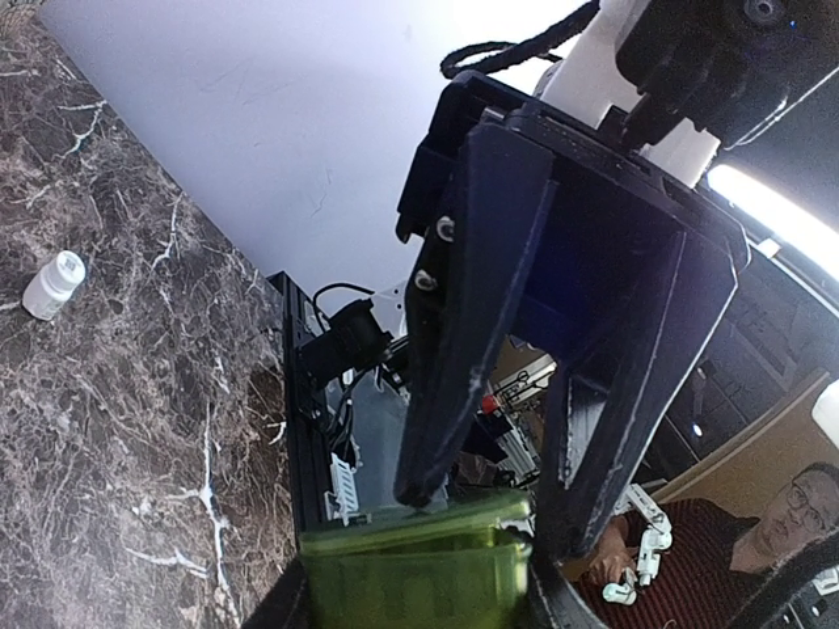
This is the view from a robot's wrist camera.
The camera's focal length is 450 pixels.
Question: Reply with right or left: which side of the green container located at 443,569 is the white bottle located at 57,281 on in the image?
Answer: left

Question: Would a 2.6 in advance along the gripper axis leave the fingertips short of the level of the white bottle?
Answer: yep

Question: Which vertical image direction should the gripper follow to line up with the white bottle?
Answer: up

